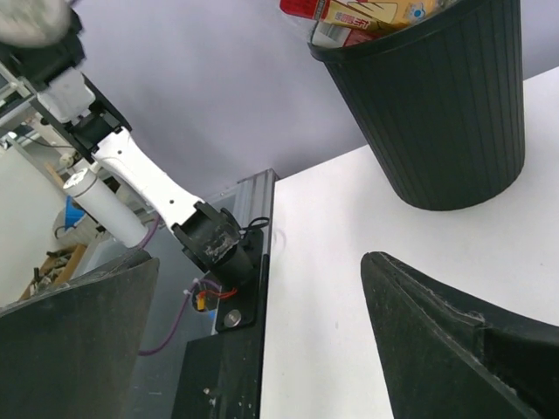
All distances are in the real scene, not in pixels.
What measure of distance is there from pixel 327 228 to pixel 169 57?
0.428 metres

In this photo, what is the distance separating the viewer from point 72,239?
260.6 centimetres

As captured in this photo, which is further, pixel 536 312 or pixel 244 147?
pixel 244 147

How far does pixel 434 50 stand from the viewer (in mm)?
373

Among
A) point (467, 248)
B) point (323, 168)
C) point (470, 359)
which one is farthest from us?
point (323, 168)

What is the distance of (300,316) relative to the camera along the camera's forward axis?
52.5 centimetres

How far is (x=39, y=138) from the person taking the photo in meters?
2.826

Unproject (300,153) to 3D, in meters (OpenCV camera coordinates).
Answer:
(0.046, -0.122, 0.818)

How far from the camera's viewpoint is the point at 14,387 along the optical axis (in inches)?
2.51

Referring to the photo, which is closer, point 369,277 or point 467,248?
point 369,277

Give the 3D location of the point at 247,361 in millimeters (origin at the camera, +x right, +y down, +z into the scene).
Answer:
(-44, 207, 509)

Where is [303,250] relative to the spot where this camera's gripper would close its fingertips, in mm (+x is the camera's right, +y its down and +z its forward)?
(47, 50, 467)

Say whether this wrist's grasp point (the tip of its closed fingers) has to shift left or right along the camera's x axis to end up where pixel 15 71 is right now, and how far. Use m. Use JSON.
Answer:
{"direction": "left", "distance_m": 0.245}

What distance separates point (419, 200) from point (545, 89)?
29.3 centimetres

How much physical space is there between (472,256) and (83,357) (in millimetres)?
470

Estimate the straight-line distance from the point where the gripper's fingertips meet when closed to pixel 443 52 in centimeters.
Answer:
33.1

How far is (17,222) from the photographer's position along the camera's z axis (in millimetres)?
2543

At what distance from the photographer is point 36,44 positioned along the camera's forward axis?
0.341 metres

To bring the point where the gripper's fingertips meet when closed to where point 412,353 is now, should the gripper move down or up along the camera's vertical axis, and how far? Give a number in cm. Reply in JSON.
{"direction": "down", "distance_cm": 2.1}

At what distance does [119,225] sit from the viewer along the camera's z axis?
0.860 meters

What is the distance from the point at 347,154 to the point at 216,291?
1.198 ft

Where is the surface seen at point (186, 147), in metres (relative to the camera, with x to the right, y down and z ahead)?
(-0.205, -0.136, 0.821)

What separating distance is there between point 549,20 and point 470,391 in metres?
0.775

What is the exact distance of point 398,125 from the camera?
0.449 meters

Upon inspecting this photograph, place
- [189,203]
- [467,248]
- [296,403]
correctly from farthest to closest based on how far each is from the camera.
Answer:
[189,203]
[467,248]
[296,403]

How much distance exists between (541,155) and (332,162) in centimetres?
34.4

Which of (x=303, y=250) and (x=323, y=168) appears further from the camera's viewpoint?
(x=323, y=168)
